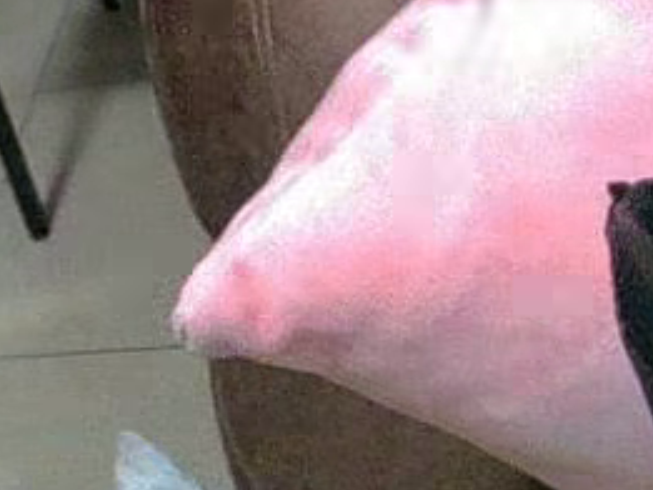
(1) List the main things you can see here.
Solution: Pink cushion, brown surface, tiled floor, dark leg, black object
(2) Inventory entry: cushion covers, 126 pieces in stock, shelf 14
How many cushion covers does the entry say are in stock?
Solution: 126 pieces
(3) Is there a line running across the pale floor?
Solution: Yes, a thin dark line runs across the floor.
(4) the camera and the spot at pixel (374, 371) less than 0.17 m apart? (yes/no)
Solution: no
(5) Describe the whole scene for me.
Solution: A pink, pillow-like item with a pointed corner lies over a brown surface with a curved edge. Pale tiled floor shows on the left, with a thin dark leg standing on it. Part of something black shows at the right edge, and a pale bluish tip pokes in at the bottom.
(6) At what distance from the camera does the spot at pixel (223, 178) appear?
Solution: about 0.613 m
